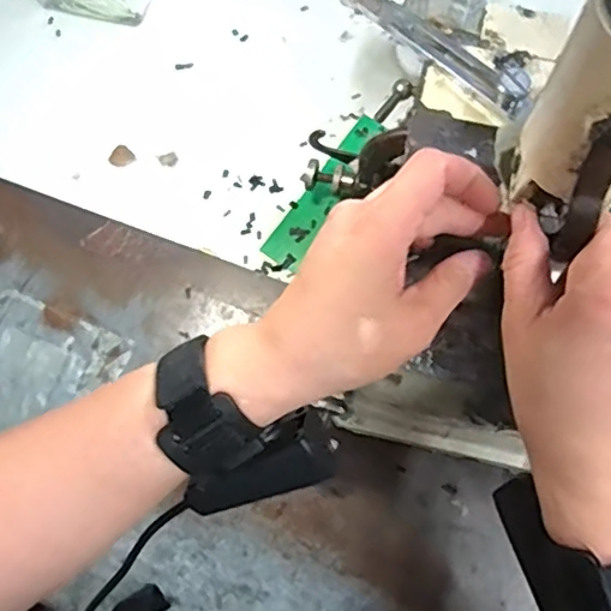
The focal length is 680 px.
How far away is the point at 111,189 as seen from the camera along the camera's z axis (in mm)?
530

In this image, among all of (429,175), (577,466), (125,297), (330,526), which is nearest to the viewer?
(577,466)

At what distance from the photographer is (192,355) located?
288mm

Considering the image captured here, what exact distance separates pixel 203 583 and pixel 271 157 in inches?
12.31

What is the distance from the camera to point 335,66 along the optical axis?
570 mm

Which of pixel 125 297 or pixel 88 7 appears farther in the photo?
pixel 88 7

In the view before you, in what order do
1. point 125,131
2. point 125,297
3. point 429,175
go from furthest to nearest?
point 125,131
point 125,297
point 429,175

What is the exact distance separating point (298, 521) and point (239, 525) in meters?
0.039

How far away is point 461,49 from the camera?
402 mm

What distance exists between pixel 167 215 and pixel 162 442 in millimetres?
274

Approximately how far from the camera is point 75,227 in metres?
0.513

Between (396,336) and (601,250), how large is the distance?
0.288ft

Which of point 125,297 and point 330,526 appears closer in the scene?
point 330,526

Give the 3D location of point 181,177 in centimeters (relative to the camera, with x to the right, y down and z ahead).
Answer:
(-9.9, -10.3, 53.4)

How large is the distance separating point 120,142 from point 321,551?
34.6 centimetres

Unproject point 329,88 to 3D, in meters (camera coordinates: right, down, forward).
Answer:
(0.020, -0.184, 0.562)

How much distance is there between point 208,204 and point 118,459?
0.284 metres

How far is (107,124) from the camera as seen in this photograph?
21.63 inches

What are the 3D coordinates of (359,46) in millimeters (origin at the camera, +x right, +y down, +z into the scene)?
(47, -225, 574)

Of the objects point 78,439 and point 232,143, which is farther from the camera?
point 232,143

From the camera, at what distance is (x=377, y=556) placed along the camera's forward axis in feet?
1.466

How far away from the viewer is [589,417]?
257mm

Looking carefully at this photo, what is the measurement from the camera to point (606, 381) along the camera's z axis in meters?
0.252
